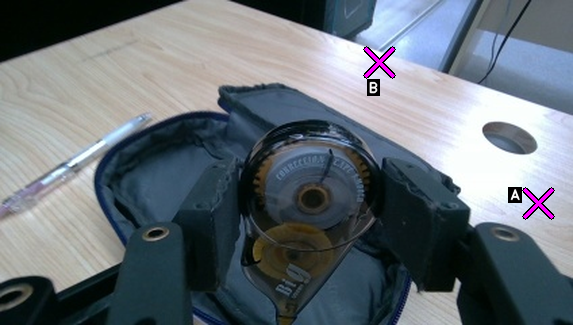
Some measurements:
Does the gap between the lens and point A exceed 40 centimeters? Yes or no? no
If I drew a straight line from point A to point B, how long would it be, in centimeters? I get 24.5 centimeters.
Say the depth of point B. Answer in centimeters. I'd estimate 39.9 centimeters.
